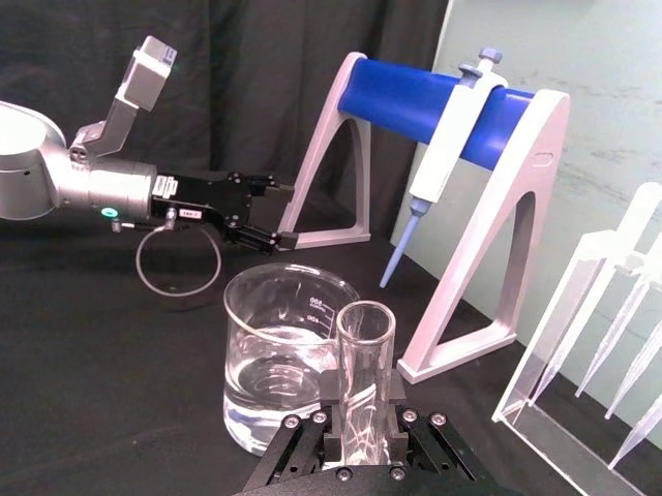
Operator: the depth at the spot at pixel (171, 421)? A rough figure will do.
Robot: 32cm
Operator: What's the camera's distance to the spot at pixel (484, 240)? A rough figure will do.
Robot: 34cm
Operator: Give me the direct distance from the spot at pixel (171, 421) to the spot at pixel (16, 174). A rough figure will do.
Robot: 25cm
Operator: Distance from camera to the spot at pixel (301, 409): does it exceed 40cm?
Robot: nope
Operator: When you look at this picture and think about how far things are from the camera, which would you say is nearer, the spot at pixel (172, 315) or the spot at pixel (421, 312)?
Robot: the spot at pixel (172, 315)
